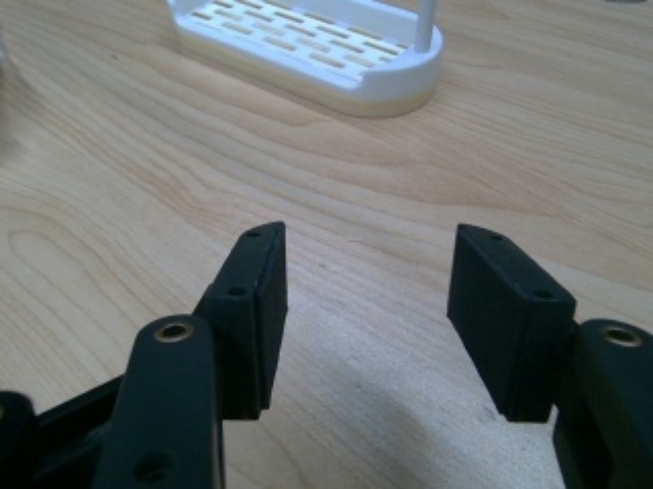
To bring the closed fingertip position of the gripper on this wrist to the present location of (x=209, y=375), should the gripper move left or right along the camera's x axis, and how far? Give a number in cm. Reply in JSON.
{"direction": "left", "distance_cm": 2.7}

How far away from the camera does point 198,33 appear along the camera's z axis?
9.73 inches

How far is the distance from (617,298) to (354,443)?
0.336 ft

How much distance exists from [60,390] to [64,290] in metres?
0.038

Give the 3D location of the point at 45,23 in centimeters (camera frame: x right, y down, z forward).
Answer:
(-18.2, -14.4, 28.9)

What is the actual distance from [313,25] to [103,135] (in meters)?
0.130

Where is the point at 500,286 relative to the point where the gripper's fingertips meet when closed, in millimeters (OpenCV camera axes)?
(21, 1, -32)

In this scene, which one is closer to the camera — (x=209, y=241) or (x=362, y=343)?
(x=362, y=343)

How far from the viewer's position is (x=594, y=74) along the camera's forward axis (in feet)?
0.784

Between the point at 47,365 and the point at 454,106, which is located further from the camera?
the point at 454,106

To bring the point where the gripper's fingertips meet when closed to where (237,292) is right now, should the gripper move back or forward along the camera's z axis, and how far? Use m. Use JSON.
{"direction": "back", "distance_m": 0.036}

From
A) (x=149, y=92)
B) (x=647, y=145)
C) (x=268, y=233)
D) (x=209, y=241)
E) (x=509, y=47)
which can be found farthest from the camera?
(x=509, y=47)

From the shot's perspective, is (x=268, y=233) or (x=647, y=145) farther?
(x=647, y=145)

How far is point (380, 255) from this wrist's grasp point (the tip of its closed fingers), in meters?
0.052

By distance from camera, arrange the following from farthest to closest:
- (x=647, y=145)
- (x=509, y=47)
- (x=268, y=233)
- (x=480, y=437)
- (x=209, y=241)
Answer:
(x=509, y=47), (x=647, y=145), (x=209, y=241), (x=480, y=437), (x=268, y=233)

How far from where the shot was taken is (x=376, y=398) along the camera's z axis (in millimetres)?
130

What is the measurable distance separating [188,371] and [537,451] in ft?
0.341

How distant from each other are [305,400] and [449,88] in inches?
7.02

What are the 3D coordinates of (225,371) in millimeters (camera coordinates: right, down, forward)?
(-17, 22, 76)

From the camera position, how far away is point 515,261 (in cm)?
8.4

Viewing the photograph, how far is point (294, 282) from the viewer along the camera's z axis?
0.157 meters

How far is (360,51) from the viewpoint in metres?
0.234

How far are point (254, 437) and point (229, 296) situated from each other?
68 mm

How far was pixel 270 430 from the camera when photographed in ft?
0.409

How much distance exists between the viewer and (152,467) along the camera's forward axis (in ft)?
0.157

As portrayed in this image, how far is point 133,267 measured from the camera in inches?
6.38

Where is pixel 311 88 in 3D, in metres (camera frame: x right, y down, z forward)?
(-0.007, -0.078, 0.221)
